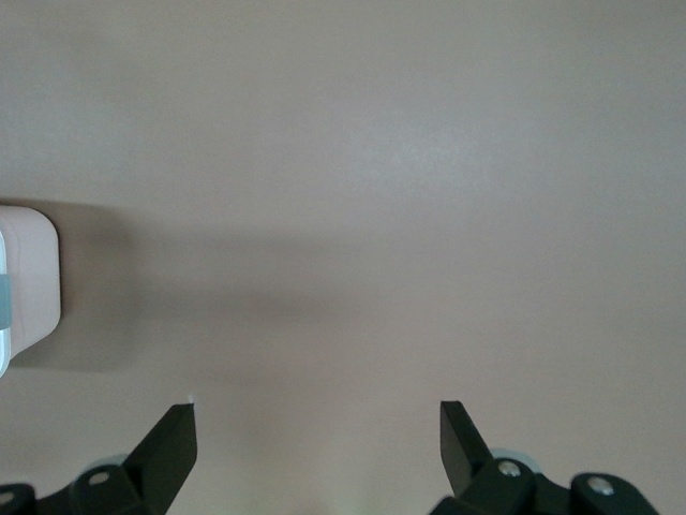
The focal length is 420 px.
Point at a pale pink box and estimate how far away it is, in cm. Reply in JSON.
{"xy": [27, 279], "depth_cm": 52.2}
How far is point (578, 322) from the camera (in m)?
0.616
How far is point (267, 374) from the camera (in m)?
0.638
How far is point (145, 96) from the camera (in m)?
0.570
